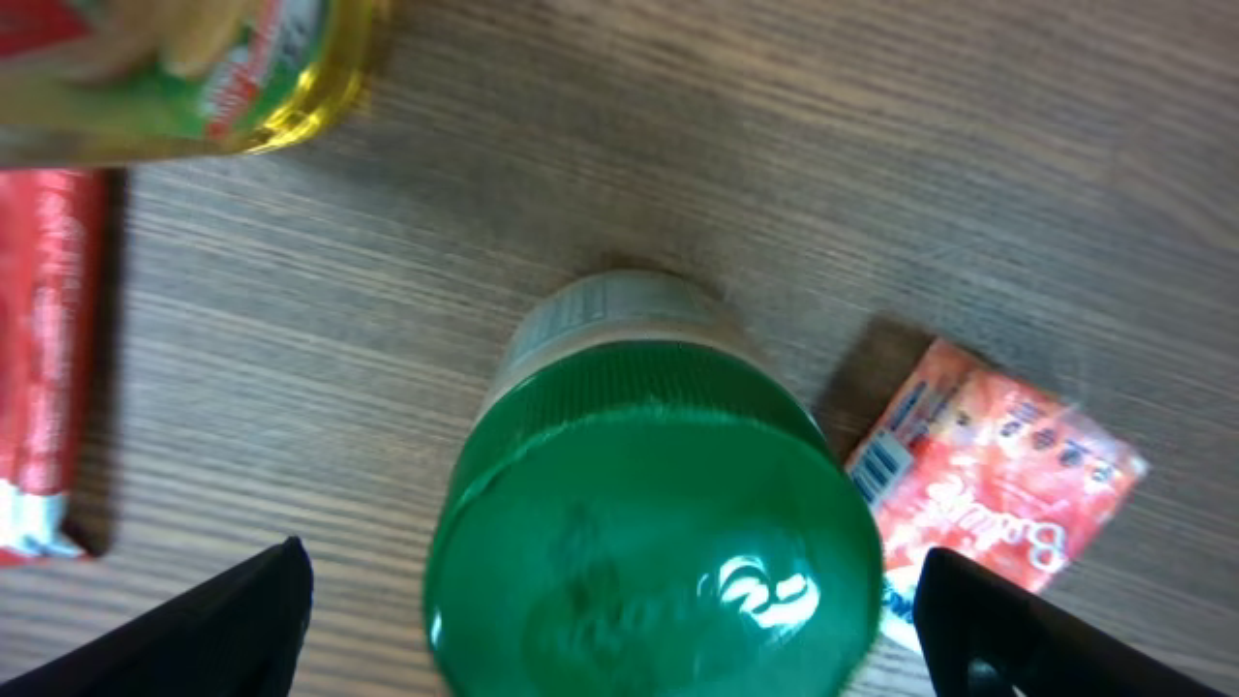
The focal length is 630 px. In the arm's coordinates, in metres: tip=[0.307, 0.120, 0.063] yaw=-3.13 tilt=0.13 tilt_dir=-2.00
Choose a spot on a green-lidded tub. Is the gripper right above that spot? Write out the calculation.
Green-lidded tub: pixel (655, 554)
Where the gripper would land: (612, 577)
Offset right in the picture: about 0.005 m
Offset up in the picture: about 0.014 m
Picture right, in the arm's axes = (cos(yaw), sin(yaw)) = (cos(-3.13), sin(-3.13)) = (-1.000, -0.012)
Picture up, in the arm's axes = (-sin(yaw), cos(yaw)) = (0.012, -1.000)
Move = offset right * picture right + offset up * picture up = 0.005 * (-1.000, -0.012) + 0.014 * (0.012, -1.000) = (-0.005, -0.014) m
Goal = tip + move = (0.307, 0.120) + (-0.005, -0.014) = (0.302, 0.106) m
Length of the move = sqrt((-0.005)^2 + (-0.014)^2) = 0.015 m
Lined up (within 0.02 m)? 0.015 < 0.02, so yes
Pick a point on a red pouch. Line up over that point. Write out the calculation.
Red pouch: pixel (992, 475)
Where the gripper would land: (612, 577)
Offset right in the picture: about 0.093 m
Offset up in the picture: about -0.012 m (measured parallel to the ground, though from here the point appears above the landing spot)
Picture right, in the arm's axes = (cos(yaw), sin(yaw)) = (cos(-3.13), sin(-3.13)) = (-1.000, -0.012)
Picture up, in the arm's axes = (-sin(yaw), cos(yaw)) = (0.012, -1.000)
Move = offset right * picture right + offset up * picture up = 0.093 * (-1.000, -0.012) + (-0.012) * (0.012, -1.000) = (-0.093, 0.011) m
Goal = tip + move = (0.307, 0.120) + (-0.093, 0.011) = (0.214, 0.131) m
Length of the move = sqrt((-0.093)^2 + 0.011^2) = 0.094 m
Lined up before the move (within 0.02 m)? 0.094 >= 0.02, so no
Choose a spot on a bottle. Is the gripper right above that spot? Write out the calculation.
Bottle: pixel (140, 78)
Where the gripper would land: (612, 577)
Offset right in the picture: about -0.061 m
Offset up in the picture: about 0.071 m
Picture right, in the arm's axes = (cos(yaw), sin(yaw)) = (cos(-3.13), sin(-3.13)) = (-1.000, -0.012)
Picture up, in the arm's axes = (-sin(yaw), cos(yaw)) = (0.012, -1.000)
Move = offset right * picture right + offset up * picture up = -0.061 * (-1.000, -0.012) + 0.071 * (0.012, -1.000) = (0.062, -0.070) m
Goal = tip + move = (0.307, 0.120) + (0.062, -0.070) = (0.369, 0.050) m
Length of the move = sqrt(0.062^2 + (-0.070)^2) = 0.094 m
Lined up (within 0.02 m)? 0.094 >= 0.02, so no
